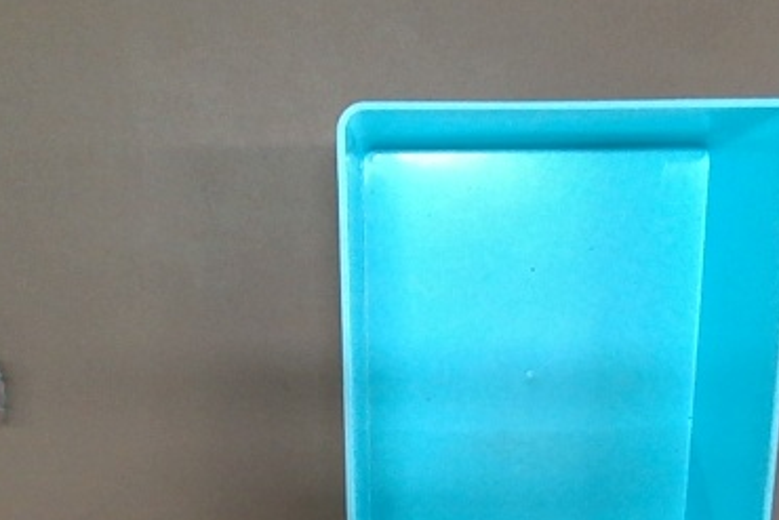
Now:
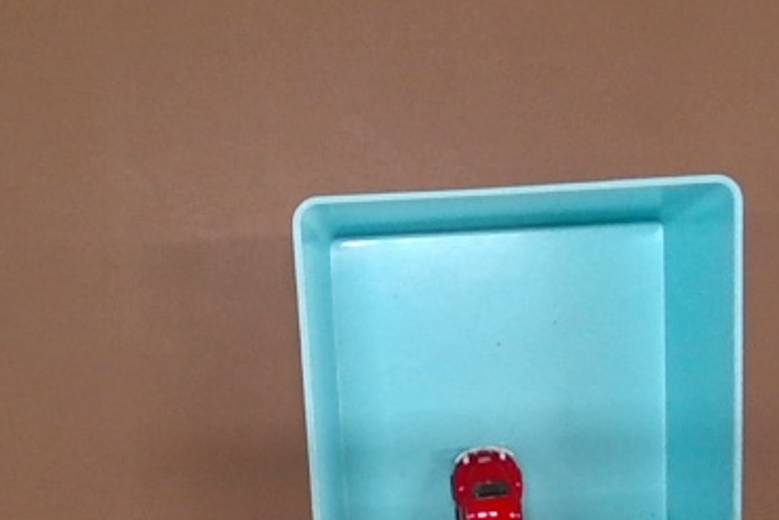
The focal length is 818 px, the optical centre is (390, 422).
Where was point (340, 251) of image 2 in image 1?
[373, 164]
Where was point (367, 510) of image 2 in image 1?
[391, 435]
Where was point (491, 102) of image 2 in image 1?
[542, 10]
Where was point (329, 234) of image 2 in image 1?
[366, 145]
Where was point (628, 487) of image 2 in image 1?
[655, 421]
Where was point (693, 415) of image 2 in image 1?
[731, 351]
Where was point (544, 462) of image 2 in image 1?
[573, 393]
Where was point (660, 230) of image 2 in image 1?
[706, 157]
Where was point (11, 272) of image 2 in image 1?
[26, 173]
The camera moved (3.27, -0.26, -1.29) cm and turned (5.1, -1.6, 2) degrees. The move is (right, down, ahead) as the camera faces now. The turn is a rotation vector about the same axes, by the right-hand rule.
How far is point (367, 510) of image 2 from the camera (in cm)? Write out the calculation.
In image 1: (391, 435)
Lens distortion: small
Without the rotation = (391, 435) rotated by (-5.1, 1.6, -2) degrees = (416, 508)
Disparity in x = 416 − 367 = 49 px
Pixels from centre = 416 − 390 = 26 px
Depth = (focal length × move right − pixels from centre × move ahead) / disparity = (818 × 3.27 − 26 × (-1.29)) / 49 = (2674.86 − (-33.54)) / 49 = 2708.4 / 49 = 55.3 cm
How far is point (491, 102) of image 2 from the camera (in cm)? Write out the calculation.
In image 1: (542, 10)
Lens distortion: small
Without the rotation = (542, 10) rotated by (-5.1, 1.6, -2) degrees = (546, 91)
Disparity in x = 546 − 491 = 55 px
Pixels from centre = 546 − 390 = 156 px
Depth = (focal length × move right − pixels from centre × move ahead) / disparity = (818 × 3.27 − 156 × (-1.29)) / 55 = (2674.86 − (-201.24)) / 55 = 2876.1 / 55 = 52.3 cm
